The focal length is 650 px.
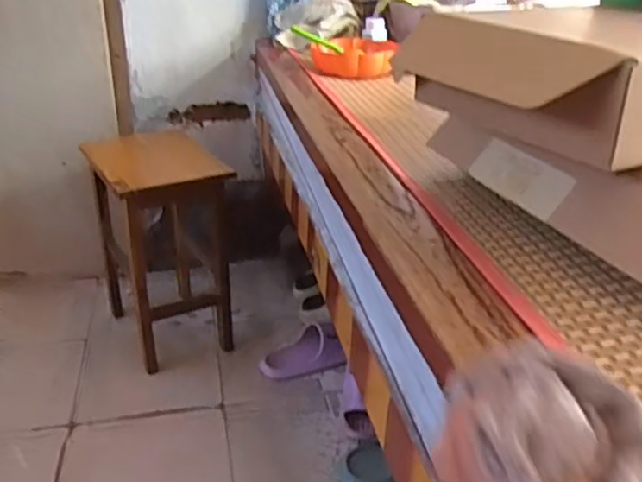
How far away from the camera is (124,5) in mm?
1536

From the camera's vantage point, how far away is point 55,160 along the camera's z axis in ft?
5.528

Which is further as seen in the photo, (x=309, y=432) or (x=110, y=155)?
(x=110, y=155)

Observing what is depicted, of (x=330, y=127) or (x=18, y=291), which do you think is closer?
(x=330, y=127)

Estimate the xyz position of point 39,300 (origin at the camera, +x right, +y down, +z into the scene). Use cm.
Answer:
(-70.7, 14.8, 162.6)

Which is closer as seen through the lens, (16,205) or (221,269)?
(221,269)

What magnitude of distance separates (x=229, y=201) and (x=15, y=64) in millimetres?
631

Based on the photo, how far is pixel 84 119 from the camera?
165.4cm

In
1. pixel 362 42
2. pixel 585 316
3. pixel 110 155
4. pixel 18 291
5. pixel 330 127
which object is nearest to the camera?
pixel 585 316

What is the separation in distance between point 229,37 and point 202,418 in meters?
0.905

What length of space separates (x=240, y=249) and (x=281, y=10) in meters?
0.678

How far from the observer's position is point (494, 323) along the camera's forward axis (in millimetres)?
480

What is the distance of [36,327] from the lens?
5.050 feet

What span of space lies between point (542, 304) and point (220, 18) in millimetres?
1285

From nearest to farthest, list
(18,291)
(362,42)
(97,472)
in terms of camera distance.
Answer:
(97,472) < (362,42) < (18,291)

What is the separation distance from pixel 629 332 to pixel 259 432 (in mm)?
926

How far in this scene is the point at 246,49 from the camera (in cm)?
161.4

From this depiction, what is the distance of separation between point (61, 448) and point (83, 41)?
37.12 inches

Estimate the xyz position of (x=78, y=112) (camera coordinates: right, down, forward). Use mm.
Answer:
(-614, -325, 1644)

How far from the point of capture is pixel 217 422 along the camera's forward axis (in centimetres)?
129.1

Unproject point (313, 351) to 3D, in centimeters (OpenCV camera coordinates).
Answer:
(-1.6, 24.5, 144.3)

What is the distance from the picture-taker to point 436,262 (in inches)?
22.14

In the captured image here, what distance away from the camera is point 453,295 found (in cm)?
51.6
